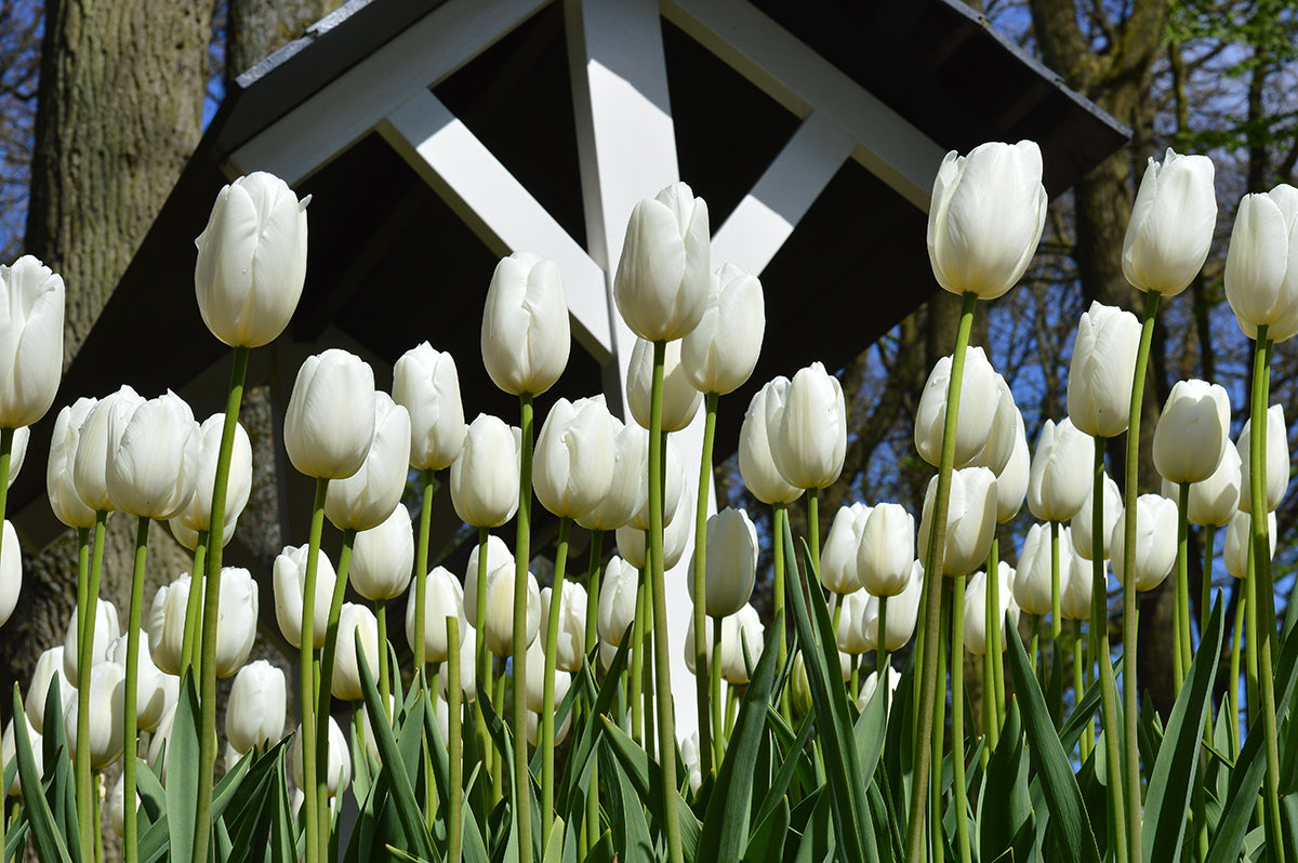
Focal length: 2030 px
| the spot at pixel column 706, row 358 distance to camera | 99.2cm |
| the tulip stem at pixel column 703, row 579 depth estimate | 93.8cm |
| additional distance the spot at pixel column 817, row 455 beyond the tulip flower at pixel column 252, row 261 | 14.5cm |
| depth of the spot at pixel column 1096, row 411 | 101.7cm |
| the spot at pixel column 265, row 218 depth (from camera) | 87.9cm |
